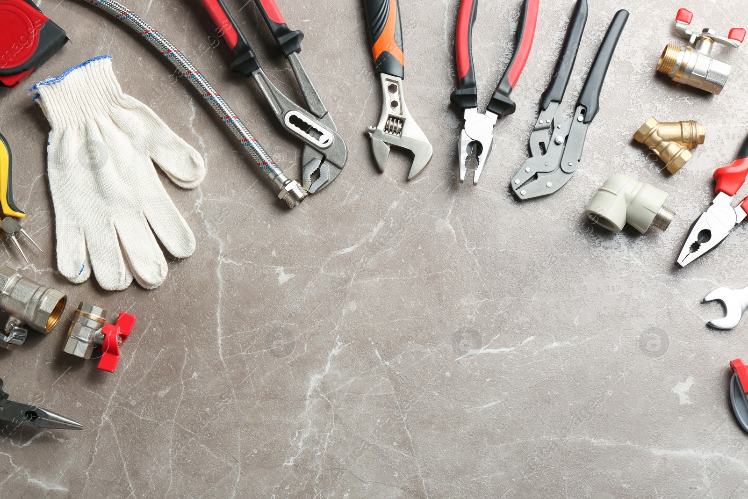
Measure the width of the pliers cutting jaw near [476, 141] from the image. In millimeters, please. Digits only.

32

What size is the wrench jaw near [398, 128] along its longest edge, in millimeters? Digits only.

106

How long is the white cotton work glove near [114, 179], in millimeters? Digits only.

226

how long the pliers cutting jaw near [476, 141] in real life
In millimeters, please. Digits only.

69

What is the true length of the beige plastic elbow fitting near [629, 205], not its size in pixels, in millimeters? Digits only.

81

